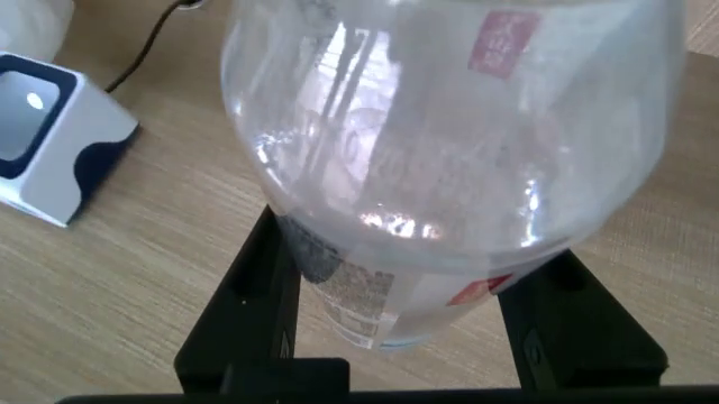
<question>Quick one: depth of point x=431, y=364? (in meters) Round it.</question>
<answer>Somewhere near 0.24 meters.</answer>
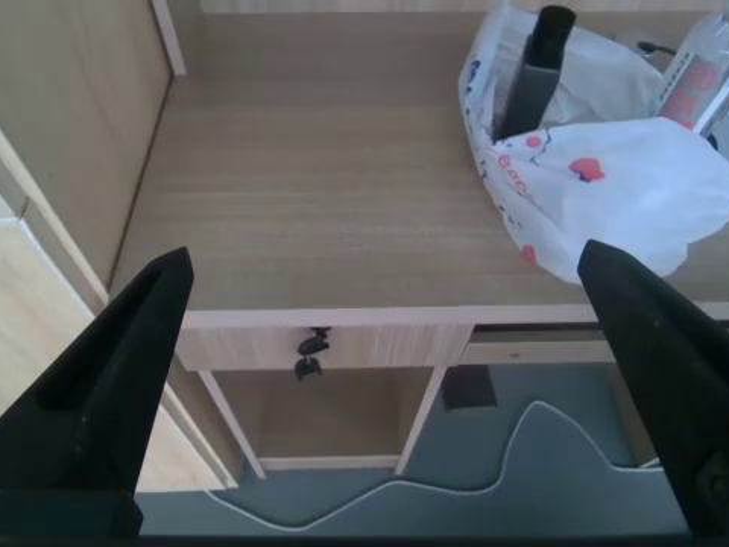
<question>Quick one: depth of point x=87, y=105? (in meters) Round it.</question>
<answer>Somewhere near 0.38 meters.</answer>
